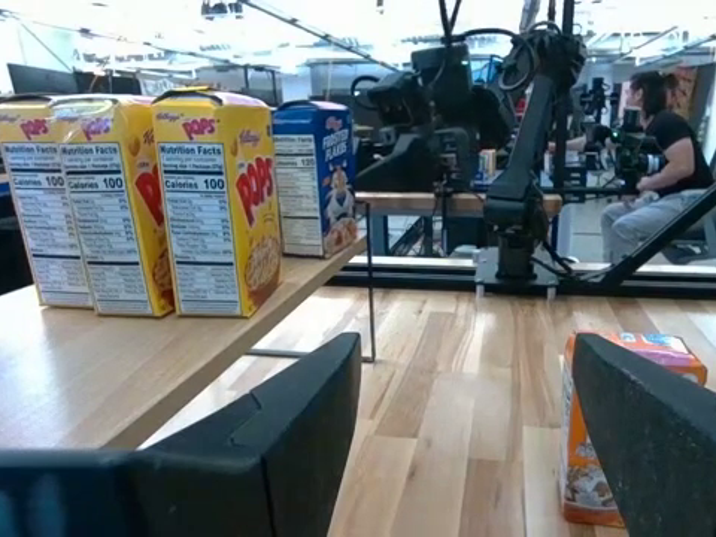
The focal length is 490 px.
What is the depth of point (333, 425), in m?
0.084
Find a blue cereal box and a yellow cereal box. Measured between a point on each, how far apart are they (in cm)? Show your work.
Blue cereal box: at (312, 121), depth ≈ 37.2 cm
Yellow cereal box: at (103, 121), depth ≈ 25.1 cm
Difference across the image ≈ 8.9 cm
Depth difference = 37.2 - 25.1 = 12.1 cm
Total distance = √(difference across the image² + depth difference²) = √(8.9² + 12.1²) = 15.0 cm
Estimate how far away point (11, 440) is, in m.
0.178
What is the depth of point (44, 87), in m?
3.737
